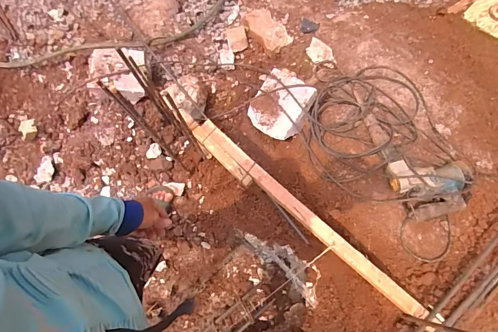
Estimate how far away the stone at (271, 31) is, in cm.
138.6
